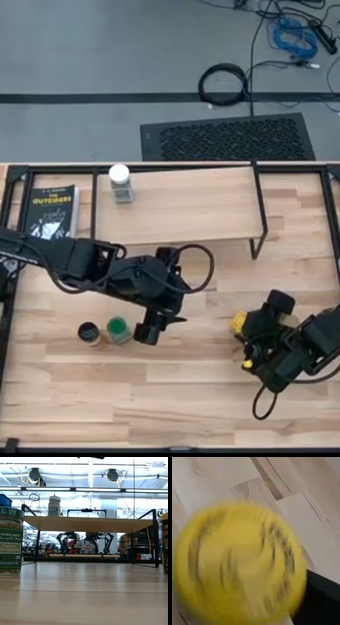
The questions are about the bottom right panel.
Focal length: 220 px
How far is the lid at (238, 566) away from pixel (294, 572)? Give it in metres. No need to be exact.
Measured in 3D, the distance from the lid at (238, 566) to pixel (294, 572) is 0.02 m.

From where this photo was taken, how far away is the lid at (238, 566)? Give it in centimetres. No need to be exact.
The lid at (238, 566) is at a depth of 8 cm.

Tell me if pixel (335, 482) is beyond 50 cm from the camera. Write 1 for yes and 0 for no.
0

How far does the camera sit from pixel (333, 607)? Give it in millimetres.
The distance between the lens and pixel (333, 607) is 76 mm.

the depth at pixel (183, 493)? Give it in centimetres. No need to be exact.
Pixel (183, 493) has a depth from the camera of 19 cm.

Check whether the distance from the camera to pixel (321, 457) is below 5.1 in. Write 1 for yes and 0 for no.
0

